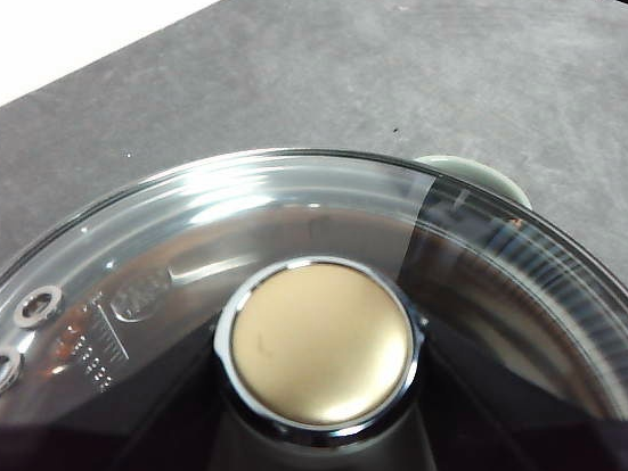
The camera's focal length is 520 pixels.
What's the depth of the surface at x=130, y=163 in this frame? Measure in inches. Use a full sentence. The camera sees the surface at x=130, y=163 at a depth of 17 in.
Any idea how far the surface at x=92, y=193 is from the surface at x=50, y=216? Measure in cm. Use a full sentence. Going straight from the surface at x=92, y=193 to the surface at x=50, y=216 covers 3 cm.
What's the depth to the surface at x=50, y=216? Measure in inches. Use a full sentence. The camera sees the surface at x=50, y=216 at a depth of 15 in.
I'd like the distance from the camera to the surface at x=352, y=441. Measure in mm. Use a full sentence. The surface at x=352, y=441 is at a depth of 95 mm.
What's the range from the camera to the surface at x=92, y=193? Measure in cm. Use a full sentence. The distance from the camera to the surface at x=92, y=193 is 40 cm.
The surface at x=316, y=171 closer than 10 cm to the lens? No.
